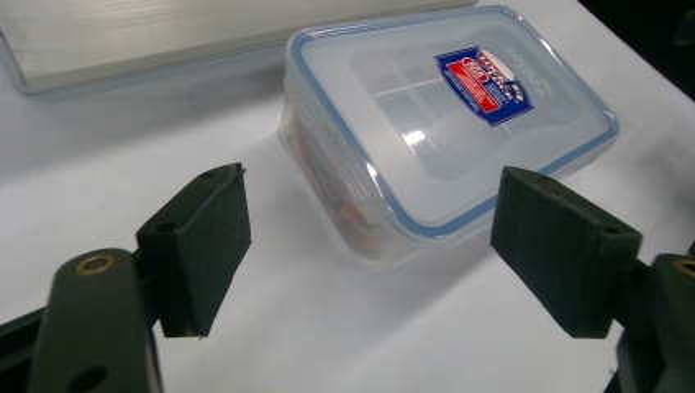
The spot at pixel <520, 43> — depth?
A: 17 cm
B: 23 cm
B
Along the camera's depth axis, how much farther is the spot at pixel <238, 58> than the spot at pixel <269, 328>?
A: 8 cm
B: 5 cm
C: 3 cm
A
What's the straight distance from the spot at pixel <238, 58> over to the spot at pixel <166, 138>?
A: 8 cm
B: 16 cm
A
Does the camera see the spot at pixel <413, 102> at a greater distance than the spot at pixel <63, 282>?
A: Yes
B: No
A
How far does the camera sit from the spot at pixel <626, 108>?
A: 79 cm
B: 40 cm
C: 56 cm
D: 112 cm
B
how far away is the spot at pixel <166, 138> from the camera in this shot
A: 20 cm
B: 41 cm
C: 10 cm
A
Taking depth into account, what's the distance between the spot at pixel <520, 43> and the spot at pixel <269, 328>?
A: 23 cm
B: 12 cm
A
